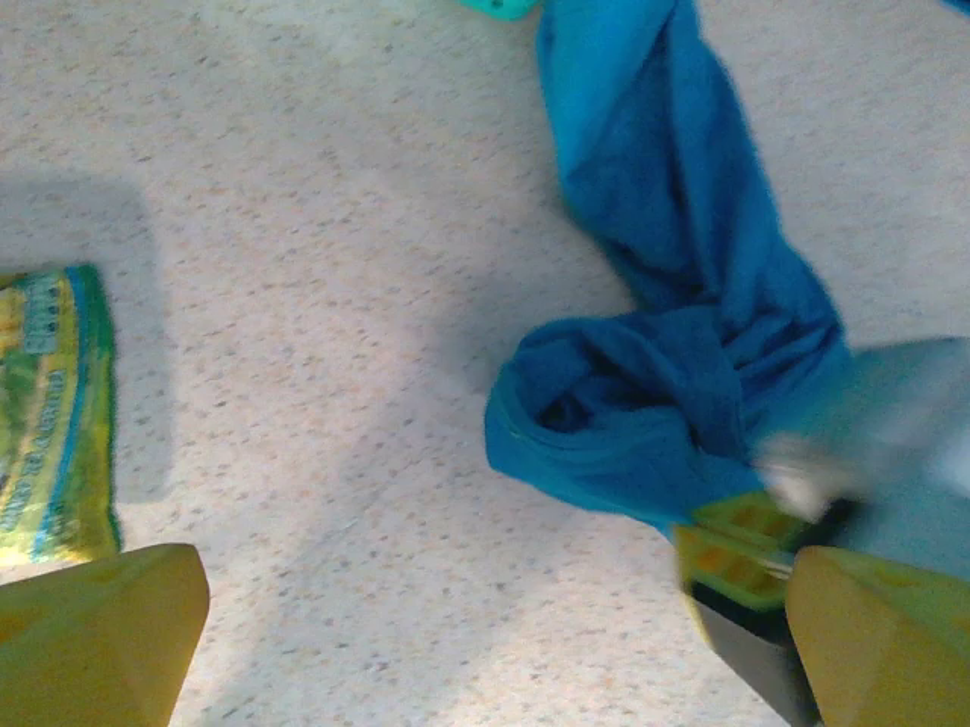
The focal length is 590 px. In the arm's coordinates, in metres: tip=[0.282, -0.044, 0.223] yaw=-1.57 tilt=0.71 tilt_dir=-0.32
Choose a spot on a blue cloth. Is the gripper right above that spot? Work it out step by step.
Blue cloth: at (631, 415)
Spot straight below the gripper: (383, 510)
Gap right in the picture ~ 0.092 m
Gap up in the picture ~ 0.042 m
Picture right, in the arm's axes = (cos(yaw), sin(yaw)) = (cos(-1.57), sin(-1.57)) = (0.001, -1.000)
Picture up, in the arm's axes = (-sin(yaw), cos(yaw)) = (1.000, 0.001)
Move = gap right * picture right + gap up * picture up = 0.092 * (0.001, -1.000) + 0.042 * (1.000, 0.001) = (0.042, -0.092) m
Goal = tip + move = (0.282, -0.044) + (0.042, -0.092) = (0.324, -0.136) m
Distance to move = sqrt(0.042**2 + (-0.092)**2) = 0.101 m
Lined up (within 0.02 m)? 0.101 >= 0.02, so no
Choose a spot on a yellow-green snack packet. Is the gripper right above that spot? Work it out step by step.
Yellow-green snack packet: at (55, 321)
Spot straight below the gripper: (383, 510)
Gap right in the picture ~ -0.150 m
Gap up in the picture ~ 0.084 m
Picture right, in the arm's axes = (cos(yaw), sin(yaw)) = (cos(-1.57), sin(-1.57)) = (0.001, -1.000)
Picture up, in the arm's axes = (-sin(yaw), cos(yaw)) = (1.000, 0.001)
Move = gap right * picture right + gap up * picture up = -0.150 * (0.001, -1.000) + 0.084 * (1.000, 0.001) = (0.084, 0.150) m
Goal = tip + move = (0.282, -0.044) + (0.084, 0.150) = (0.366, 0.106) m
Distance to move = sqrt(0.084**2 + 0.150**2) = 0.172 m
Lined up (within 0.02 m)? 0.172 >= 0.02, so no
